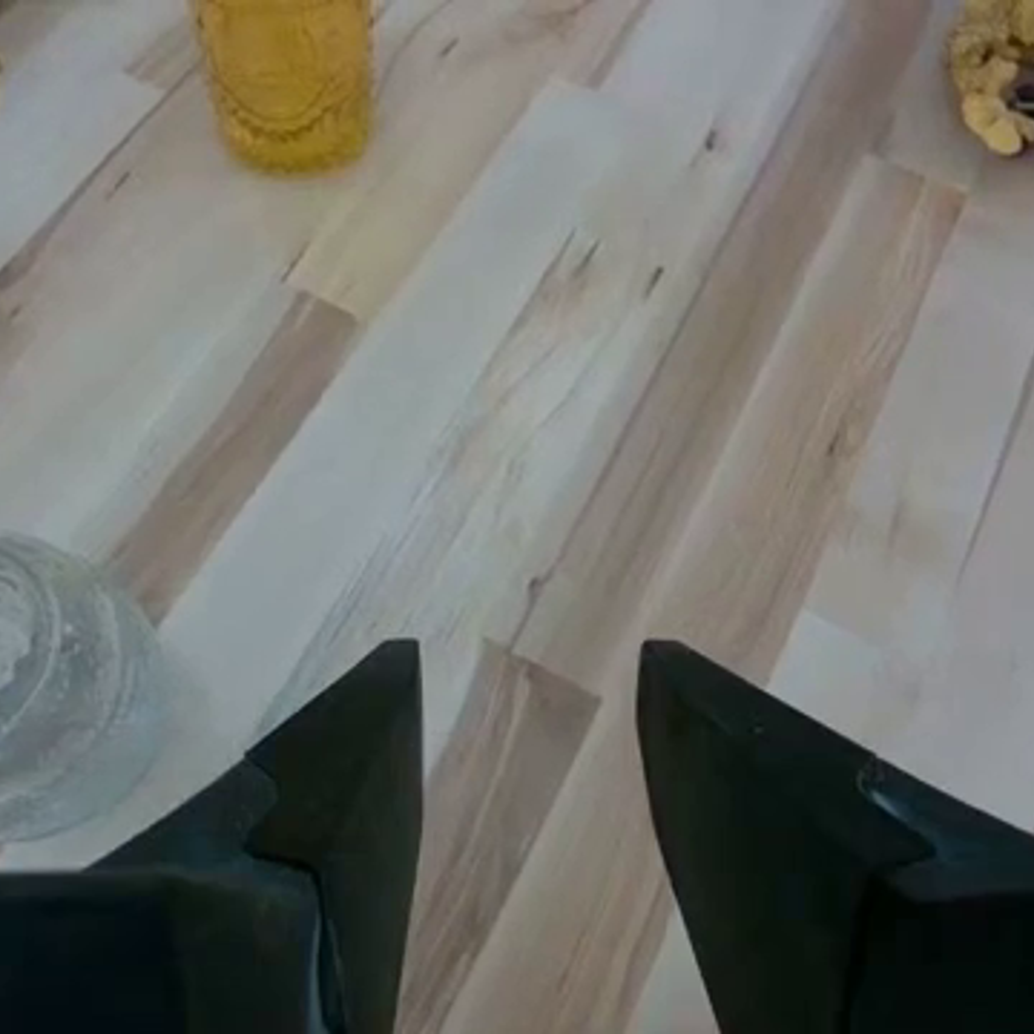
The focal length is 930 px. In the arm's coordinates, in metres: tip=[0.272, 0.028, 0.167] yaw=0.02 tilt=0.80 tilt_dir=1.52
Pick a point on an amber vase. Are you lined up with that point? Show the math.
Amber vase: pixel (285, 47)
Going straight down, the gripper lands at: (440, 859)
Gap right in the image ≈ -0.057 m
Gap up in the image ≈ 0.255 m
Image right, in the arm's axes = (cos(yaw), sin(yaw)) = (cos(0.02), sin(0.02)) = (1.000, 0.020)
Image up, in the arm's axes = (-sin(yaw), cos(yaw)) = (-0.020, 1.000)
Move = gap right × image right + gap up × image up = -0.057 × (1.000, 0.020) + 0.255 × (-0.020, 1.000) = (-0.062, 0.254) m
New position = tip + move = (0.272, 0.028) + (-0.062, 0.254) = (0.210, 0.282) m
Length of the move = √((-0.062)² + 0.254²) = 0.261 m
Lined up (within 0.02 m)? 0.261 ≥ 0.02, so no
